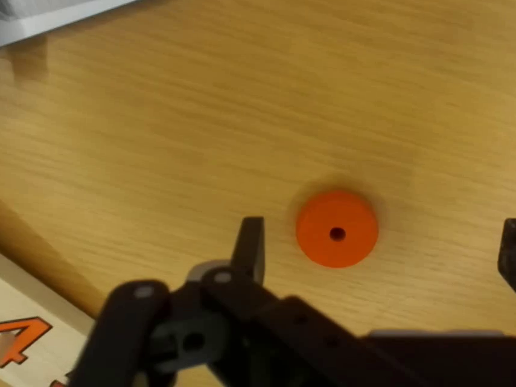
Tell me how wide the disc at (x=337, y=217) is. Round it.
4 centimeters
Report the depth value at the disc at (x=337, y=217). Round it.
20 centimeters
